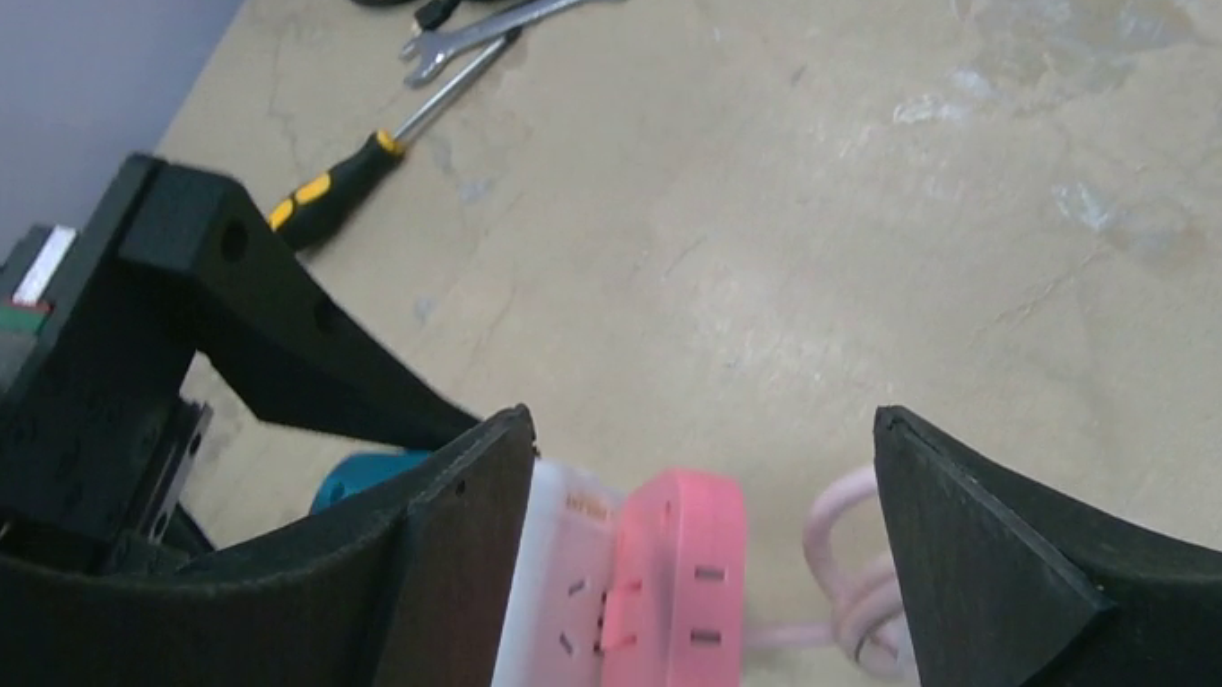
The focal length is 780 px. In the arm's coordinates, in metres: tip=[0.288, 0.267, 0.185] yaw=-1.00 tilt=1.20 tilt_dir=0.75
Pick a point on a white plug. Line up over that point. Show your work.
White plug: at (564, 562)
Going straight down, the gripper lands at: (903, 475)
Error right in the image ≈ -0.058 m
Error up in the image ≈ -0.029 m
Image right, in the arm's axes = (cos(yaw), sin(yaw)) = (cos(-1.00), sin(-1.00)) = (0.540, -0.841)
Image up, in the arm's axes = (-sin(yaw), cos(yaw)) = (0.841, 0.540)
Move = error right × image right + error up × image up = -0.058 × (0.540, -0.841) + (-0.029) × (0.841, 0.540) = (-0.056, 0.033) m
Goal = tip + move = (0.288, 0.267) + (-0.056, 0.033) = (0.232, 0.300) m
Distance to move = √((-0.056)² + 0.033²) = 0.065 m
Lined up to begin with (within 0.02 m)? 0.065 ≥ 0.02, so no
